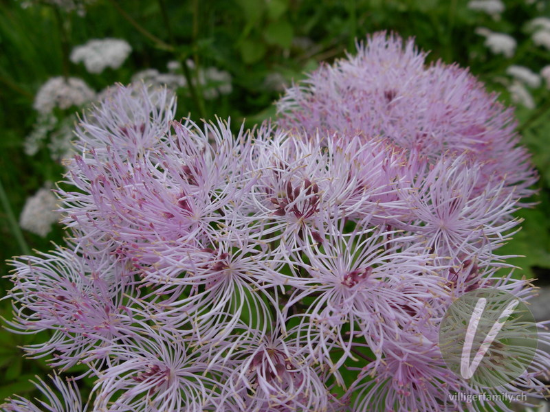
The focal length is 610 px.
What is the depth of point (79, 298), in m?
0.218
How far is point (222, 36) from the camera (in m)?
0.463
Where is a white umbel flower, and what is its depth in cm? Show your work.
Pixel: (62, 94)
Opposite edges: (34, 99), (91, 88)
Size in pixels = √((91 − 34)² + (99 − 88)²) = 58 px
Real size ≈ 3.7 cm
Distance from the camera = focal length × real size / size in pixels = 610 × 3.7 / 58 = 38.9 cm
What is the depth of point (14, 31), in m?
0.477
